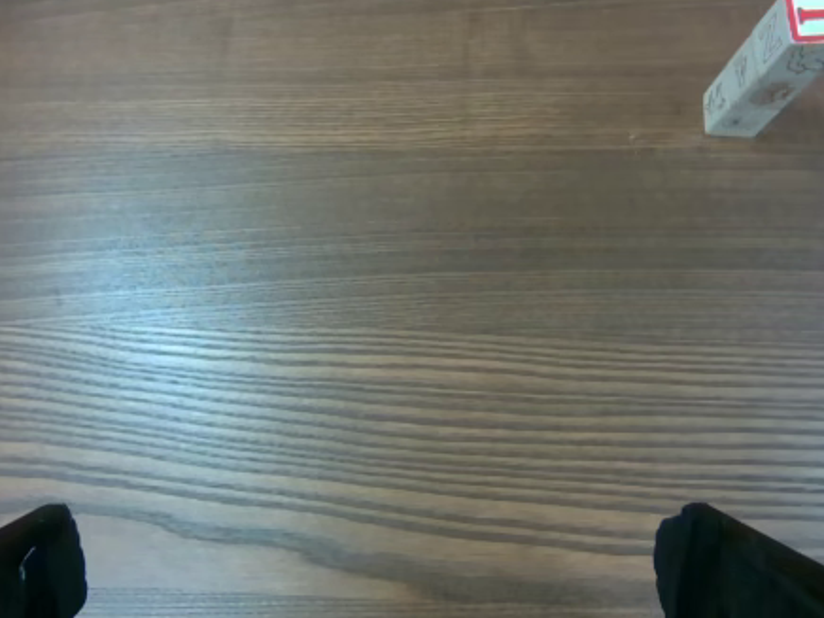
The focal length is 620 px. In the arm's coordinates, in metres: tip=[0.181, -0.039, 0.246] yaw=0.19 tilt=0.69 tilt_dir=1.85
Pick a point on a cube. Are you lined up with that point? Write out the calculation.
Cube: at (804, 34)
Where the gripper would land if lowered straight down: (410, 487)
Error right in the image ≈ 0.190 m
Error up in the image ≈ 0.215 m
Image right, in the arm's axes = (cos(yaw), sin(yaw)) = (cos(0.19), sin(0.19)) = (0.982, 0.189)
Image up, in the arm's axes = (-sin(yaw), cos(yaw)) = (-0.189, 0.982)
Move = error right × image right + error up × image up = 0.190 × (0.982, 0.189) + 0.215 × (-0.189, 0.982) = (0.146, 0.247) m
Goal = tip + move = (0.181, -0.039) + (0.146, 0.247) = (0.327, 0.208) m
Distance to move = √(0.146² + 0.247²) = 0.287 m
Lined up (within 0.02 m)? 0.287 ≥ 0.02, so no
